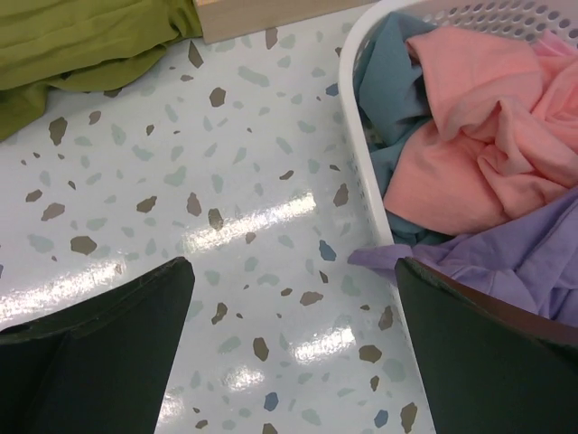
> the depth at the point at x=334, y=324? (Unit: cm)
Looks like 31.8 cm.
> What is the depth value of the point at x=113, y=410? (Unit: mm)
About 86 mm.
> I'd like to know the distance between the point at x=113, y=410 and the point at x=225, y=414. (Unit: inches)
They're about 9.6 in apart.
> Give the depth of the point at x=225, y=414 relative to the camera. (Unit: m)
Its depth is about 0.299 m.
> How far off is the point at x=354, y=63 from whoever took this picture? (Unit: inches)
I'd estimate 10.1 in.
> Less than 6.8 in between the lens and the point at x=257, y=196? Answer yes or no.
No
